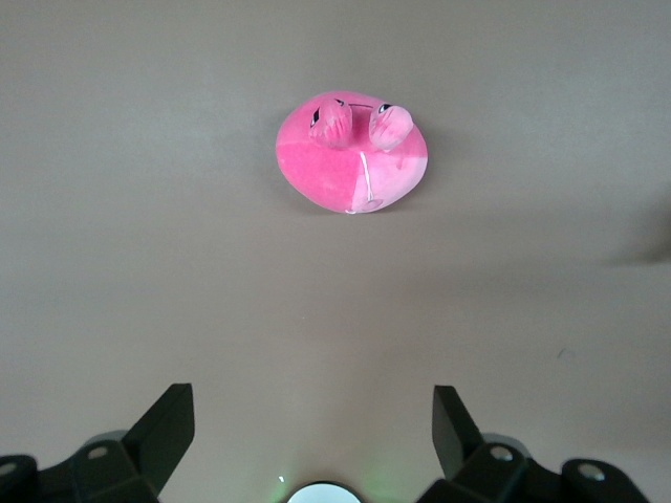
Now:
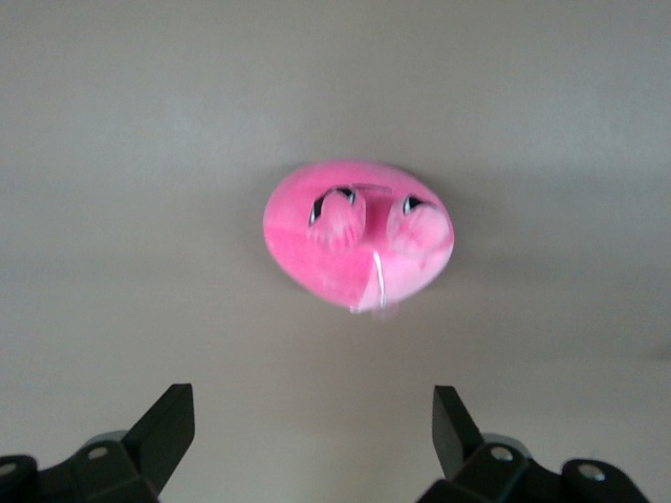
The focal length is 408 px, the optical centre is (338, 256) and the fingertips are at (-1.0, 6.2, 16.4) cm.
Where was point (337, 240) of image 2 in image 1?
[330, 130]
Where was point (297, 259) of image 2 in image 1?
[302, 170]
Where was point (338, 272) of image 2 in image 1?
[334, 173]
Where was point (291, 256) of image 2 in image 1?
[298, 168]
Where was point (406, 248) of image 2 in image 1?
[381, 138]
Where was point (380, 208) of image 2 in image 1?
[363, 118]
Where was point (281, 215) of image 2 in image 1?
[289, 133]
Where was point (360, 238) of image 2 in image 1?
[348, 135]
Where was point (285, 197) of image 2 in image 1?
[292, 120]
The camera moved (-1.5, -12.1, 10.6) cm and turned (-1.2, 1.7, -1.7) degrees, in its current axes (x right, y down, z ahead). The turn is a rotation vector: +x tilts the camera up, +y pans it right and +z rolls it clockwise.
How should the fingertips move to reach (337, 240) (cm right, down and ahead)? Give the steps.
Same point in image 1: (330, 130)
Lens distortion: small
Without the rotation = (330, 130) rotated by (1.2, -1.7, 1.7) degrees = (322, 120)
Shift in y = 120 - 240 = -120 px
Pixels from centre = 120 - 256 = -136 px
Depth = (focal length · move down - pixels from centre · move ahead) / shift = (408 · (-12.1) - (-136) · 10.6) / (-120) = (-4936.8 - (-1441.6)) / (-120) = -3495.2 / (-120) = 29.1 cm
Right of the camera = (x - centre x) · depth / focal length = (337 - 338) · 29.1 / 408 = -0.1 cm
Down from the camera = (y - centre y) · depth / focal length = (240 - 256) · 29.1 / 408 = -1.1 cm
Offset = (right, down, depth) - fingertips = (-0.1, -1.1, 29.1) - (-1.0, 6.2, 16.4) = (0.9, -7.3, 12.7) cm
Between the fingers? no
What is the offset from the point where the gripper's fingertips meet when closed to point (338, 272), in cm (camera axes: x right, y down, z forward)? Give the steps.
Same point in image 1: (334, 173)
Lens distortion: small
Without the rotation = (334, 173) rotated by (1.2, -1.7, 1.7) degrees = (324, 164)
Shift in y = 164 - 272 = -108 px
Pixels from centre = 164 - 256 = -92 px
Depth = (focal length · move down - pixels from centre · move ahead) / shift = (408 · (-12.1) - (-92) · 10.6) / (-108) = (-4936.8 - (-975.2)) / (-108) = -3961.6 / (-108) = 36.7 cm
Right of the camera = (x - centre x) · depth / focal length = (338 - 338) · 36.7 / 408 = 0.0 cm
Down from the camera = (y - centre y) · depth / focal length = (272 - 256) · 36.7 / 408 = 1.4 cm
Offset = (right, down, depth) - fingertips = (0.0, 1.4, 36.7) - (-1.0, 6.2, 16.4) = (1.0, -4.8, 20.3) cm
Between the fingers? no
